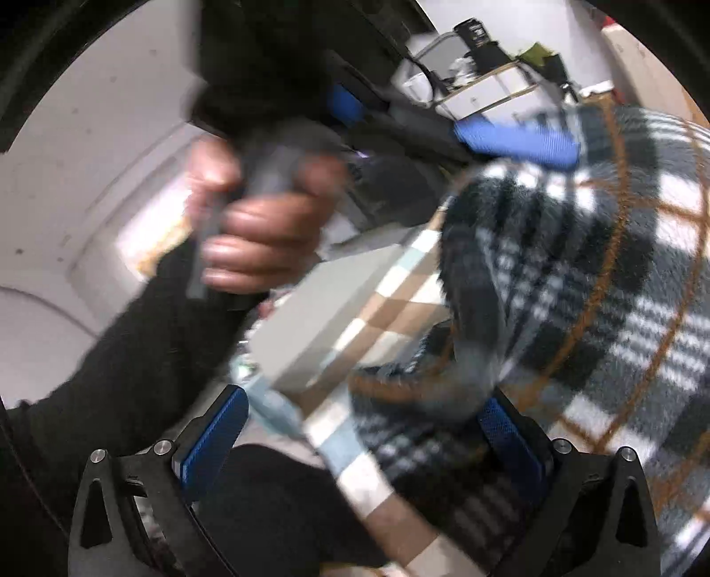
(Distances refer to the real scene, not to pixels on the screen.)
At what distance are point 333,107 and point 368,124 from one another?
16 millimetres

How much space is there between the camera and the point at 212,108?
73 millimetres

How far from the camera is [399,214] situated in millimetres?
2149

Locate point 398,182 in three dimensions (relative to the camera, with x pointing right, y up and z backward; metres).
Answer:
(0.270, 0.932, -1.891)

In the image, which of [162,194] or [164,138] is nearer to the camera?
[164,138]

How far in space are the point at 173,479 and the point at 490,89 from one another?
1.61 m

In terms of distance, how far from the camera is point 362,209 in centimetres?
253.4

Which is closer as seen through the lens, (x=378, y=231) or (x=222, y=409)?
(x=222, y=409)

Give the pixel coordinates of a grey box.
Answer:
(320,315)

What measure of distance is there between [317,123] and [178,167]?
3650 mm

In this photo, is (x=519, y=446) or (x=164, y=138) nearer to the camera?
(x=519, y=446)

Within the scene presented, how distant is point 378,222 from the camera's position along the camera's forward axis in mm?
2569

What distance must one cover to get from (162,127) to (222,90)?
3118mm

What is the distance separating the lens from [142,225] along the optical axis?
8.297 feet

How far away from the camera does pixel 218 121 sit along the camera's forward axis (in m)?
0.08

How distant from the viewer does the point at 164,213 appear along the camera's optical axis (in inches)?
105.72

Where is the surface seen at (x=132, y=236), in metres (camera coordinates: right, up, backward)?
(-2.943, 0.895, -2.493)

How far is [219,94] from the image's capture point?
0.07m
